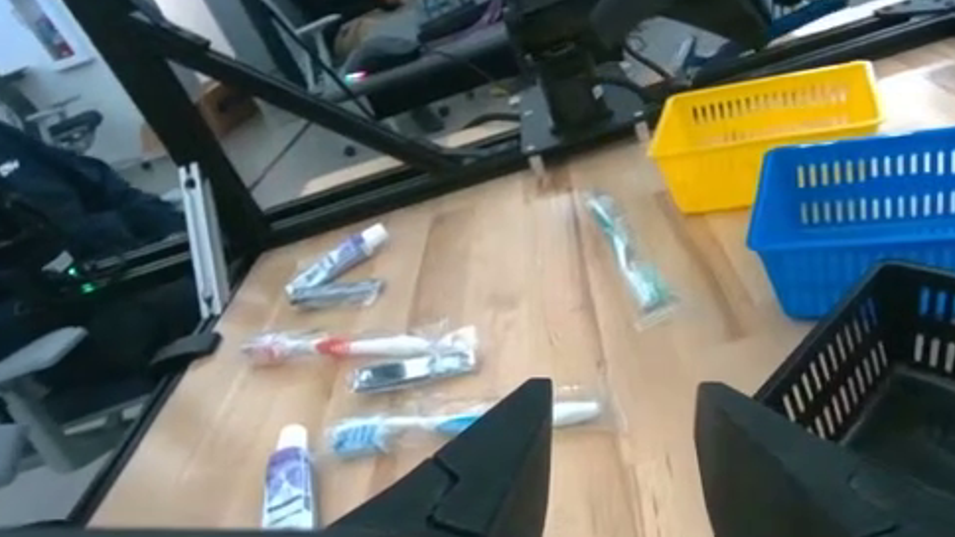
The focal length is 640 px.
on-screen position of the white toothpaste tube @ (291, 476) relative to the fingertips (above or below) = Below.
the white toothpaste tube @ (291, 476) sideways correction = Left 6.5 inches.
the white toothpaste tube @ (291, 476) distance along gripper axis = 7.6 inches.
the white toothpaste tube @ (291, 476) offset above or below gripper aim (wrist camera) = Down 6.2 inches.
